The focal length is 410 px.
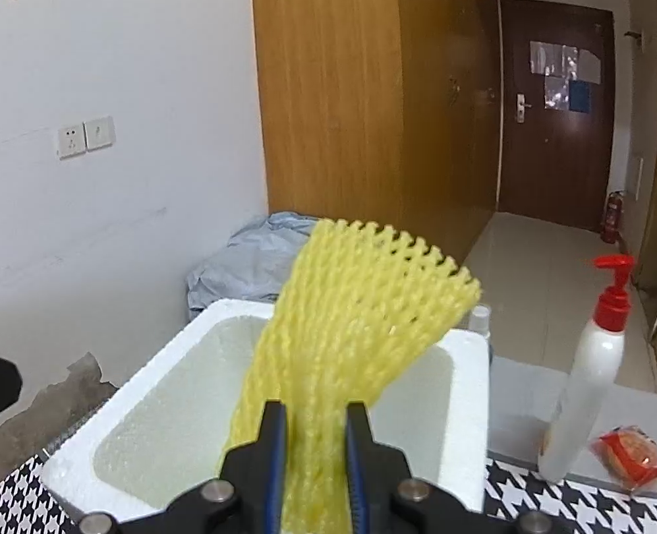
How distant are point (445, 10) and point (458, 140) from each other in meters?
0.692

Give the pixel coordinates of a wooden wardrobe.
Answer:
[365,58]

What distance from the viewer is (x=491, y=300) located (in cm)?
208.6

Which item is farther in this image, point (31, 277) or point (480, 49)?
point (480, 49)

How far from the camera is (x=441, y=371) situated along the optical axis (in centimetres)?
20.7

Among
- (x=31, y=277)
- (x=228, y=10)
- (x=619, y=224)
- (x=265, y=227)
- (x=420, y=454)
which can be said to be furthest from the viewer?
(x=619, y=224)

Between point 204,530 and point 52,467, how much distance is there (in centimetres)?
13.0

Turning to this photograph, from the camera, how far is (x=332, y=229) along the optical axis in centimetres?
16.4

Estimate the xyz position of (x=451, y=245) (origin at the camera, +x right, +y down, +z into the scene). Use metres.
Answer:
(0.682, -0.127, 2.173)

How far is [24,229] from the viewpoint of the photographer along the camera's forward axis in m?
0.825

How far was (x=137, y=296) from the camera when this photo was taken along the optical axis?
46.74 inches

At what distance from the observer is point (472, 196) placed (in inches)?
97.94

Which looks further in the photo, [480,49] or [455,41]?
[480,49]

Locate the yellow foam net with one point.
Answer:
[352, 335]

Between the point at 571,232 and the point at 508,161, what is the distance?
85.3 cm

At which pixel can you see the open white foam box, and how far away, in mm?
(464, 387), 181 mm

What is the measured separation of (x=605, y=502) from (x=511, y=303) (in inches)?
76.72

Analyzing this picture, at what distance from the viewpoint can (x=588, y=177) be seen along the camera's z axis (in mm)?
3013

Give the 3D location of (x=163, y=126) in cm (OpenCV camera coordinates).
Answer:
(-51.4, -45.5, 115.2)

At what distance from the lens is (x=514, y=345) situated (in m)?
1.708
